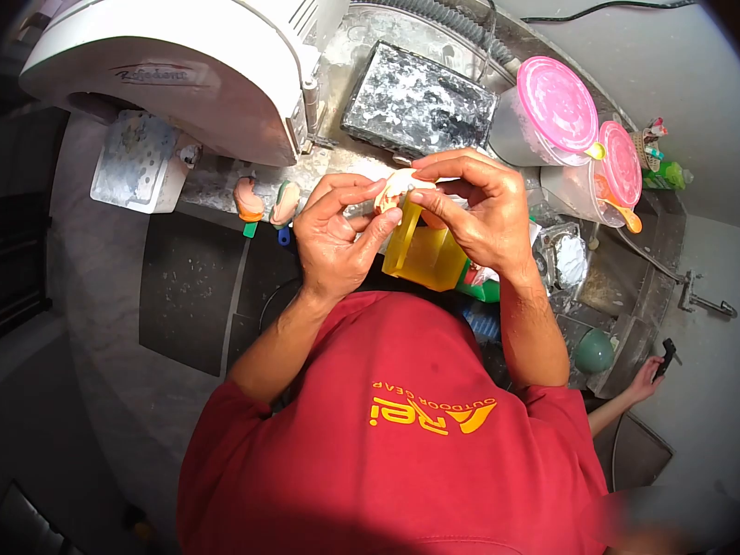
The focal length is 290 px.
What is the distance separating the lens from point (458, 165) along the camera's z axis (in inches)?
8.55

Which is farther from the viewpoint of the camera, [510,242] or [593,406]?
[593,406]

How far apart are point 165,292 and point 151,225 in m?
0.363

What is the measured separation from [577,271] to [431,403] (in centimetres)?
40.8

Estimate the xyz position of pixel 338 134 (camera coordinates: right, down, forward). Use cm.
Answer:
(-5.0, -23.3, 41.8)

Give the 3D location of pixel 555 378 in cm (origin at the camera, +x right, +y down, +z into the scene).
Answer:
(24.6, 13.1, 30.0)

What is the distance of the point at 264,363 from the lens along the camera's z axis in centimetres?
31.1

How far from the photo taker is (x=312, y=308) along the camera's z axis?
0.288 metres

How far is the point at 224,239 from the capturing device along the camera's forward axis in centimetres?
122.8

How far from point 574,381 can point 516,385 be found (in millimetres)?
510

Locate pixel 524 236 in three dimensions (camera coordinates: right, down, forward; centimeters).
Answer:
(13.7, -3.7, 22.3)

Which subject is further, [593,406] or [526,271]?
[593,406]

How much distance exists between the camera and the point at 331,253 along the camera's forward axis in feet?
0.847

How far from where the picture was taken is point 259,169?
0.409 metres

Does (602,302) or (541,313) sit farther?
(602,302)

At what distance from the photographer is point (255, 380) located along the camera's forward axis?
1.028ft

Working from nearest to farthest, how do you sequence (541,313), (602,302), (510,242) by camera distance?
(510,242) < (541,313) < (602,302)

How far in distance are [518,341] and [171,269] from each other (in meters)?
1.508

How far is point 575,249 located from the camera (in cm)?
43.0

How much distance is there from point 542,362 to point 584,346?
459 mm

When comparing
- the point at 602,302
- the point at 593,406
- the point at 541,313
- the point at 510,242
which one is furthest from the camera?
the point at 602,302

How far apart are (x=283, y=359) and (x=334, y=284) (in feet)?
0.414

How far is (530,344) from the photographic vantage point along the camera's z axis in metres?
0.291
